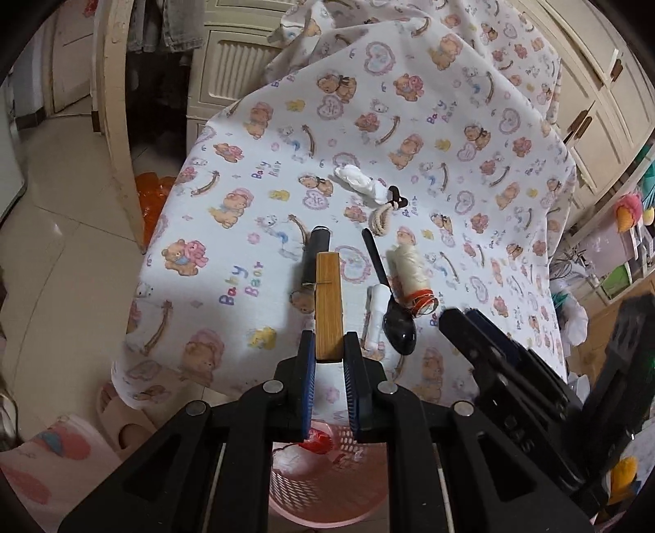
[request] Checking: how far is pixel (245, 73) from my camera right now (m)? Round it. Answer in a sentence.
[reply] Looking through the camera, pixel (245, 73) is about 0.39 meters away.
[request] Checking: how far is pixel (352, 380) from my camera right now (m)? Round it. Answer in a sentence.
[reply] Looking through the camera, pixel (352, 380) is about 0.08 meters away.
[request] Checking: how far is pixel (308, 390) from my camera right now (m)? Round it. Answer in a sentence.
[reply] Looking through the camera, pixel (308, 390) is about 0.08 meters away.
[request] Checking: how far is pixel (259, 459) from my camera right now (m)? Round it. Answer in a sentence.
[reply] Looking through the camera, pixel (259, 459) is about 0.05 meters away.
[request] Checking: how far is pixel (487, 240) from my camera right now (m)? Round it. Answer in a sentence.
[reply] Looking through the camera, pixel (487, 240) is about 0.32 meters away.
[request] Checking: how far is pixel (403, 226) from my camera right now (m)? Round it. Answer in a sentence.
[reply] Looking through the camera, pixel (403, 226) is about 0.26 meters away.
